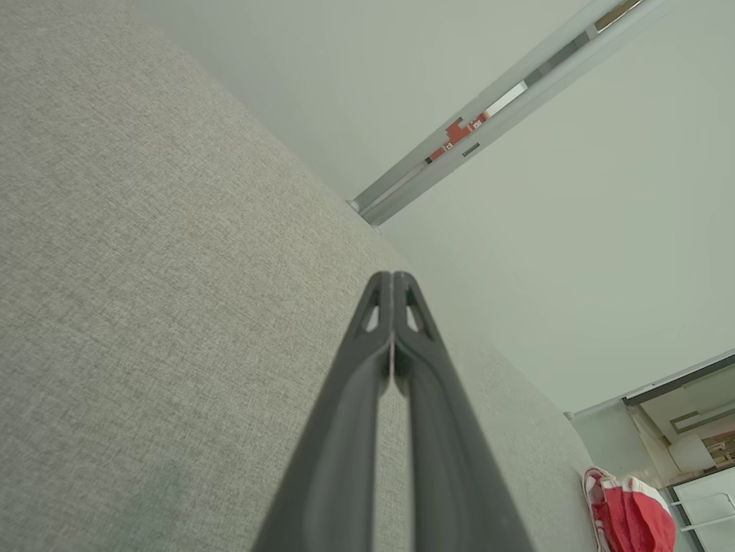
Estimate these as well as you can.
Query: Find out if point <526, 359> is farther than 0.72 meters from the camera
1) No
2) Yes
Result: 2
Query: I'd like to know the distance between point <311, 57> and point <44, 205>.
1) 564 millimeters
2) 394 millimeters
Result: 1
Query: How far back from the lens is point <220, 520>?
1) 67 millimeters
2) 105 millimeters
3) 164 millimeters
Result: 3
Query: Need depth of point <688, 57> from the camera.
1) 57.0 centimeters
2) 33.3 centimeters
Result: 1
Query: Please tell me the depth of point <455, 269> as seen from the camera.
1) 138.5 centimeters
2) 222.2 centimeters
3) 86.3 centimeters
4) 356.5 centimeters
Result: 3
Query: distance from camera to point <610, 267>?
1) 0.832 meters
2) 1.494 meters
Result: 1
